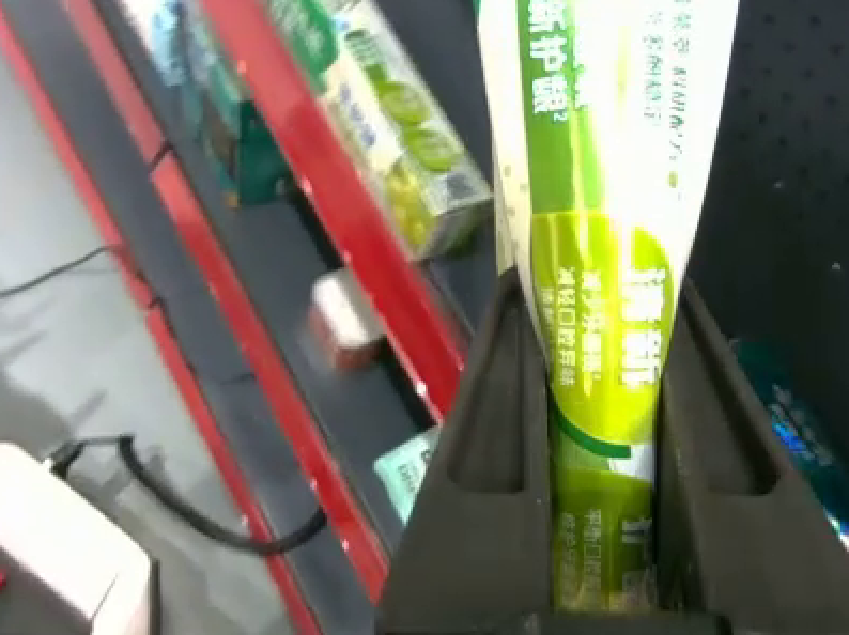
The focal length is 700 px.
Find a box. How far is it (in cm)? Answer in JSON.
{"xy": [426, 182], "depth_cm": 36.5}
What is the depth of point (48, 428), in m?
1.092
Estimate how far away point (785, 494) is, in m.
0.076
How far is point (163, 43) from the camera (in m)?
0.809
